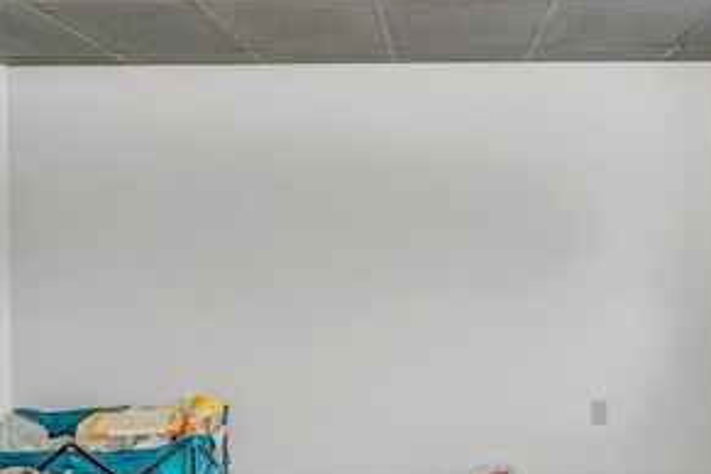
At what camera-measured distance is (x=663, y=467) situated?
114 inches

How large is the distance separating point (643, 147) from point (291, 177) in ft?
5.60

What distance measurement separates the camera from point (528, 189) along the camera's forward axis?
3031 mm

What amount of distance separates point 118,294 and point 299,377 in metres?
0.97

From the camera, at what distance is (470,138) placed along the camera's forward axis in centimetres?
307

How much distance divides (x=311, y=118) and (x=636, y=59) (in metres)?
1.57

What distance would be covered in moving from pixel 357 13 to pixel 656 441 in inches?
93.3

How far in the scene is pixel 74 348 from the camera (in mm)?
3299

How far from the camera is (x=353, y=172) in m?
3.14

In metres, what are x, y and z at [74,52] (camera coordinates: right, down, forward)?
(-1.22, -0.81, 3.06)

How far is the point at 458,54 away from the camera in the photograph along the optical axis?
2.94 meters

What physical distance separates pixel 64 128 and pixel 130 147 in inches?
13.0

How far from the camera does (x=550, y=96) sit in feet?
9.88

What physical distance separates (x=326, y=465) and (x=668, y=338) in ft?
5.83

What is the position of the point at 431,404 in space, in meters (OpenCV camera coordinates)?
(0.39, 0.82, 3.08)

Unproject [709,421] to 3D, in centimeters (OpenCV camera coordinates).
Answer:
(173, 90, 288)

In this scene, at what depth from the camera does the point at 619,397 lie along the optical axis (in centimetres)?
295

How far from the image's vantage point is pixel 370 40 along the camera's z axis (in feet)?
9.08
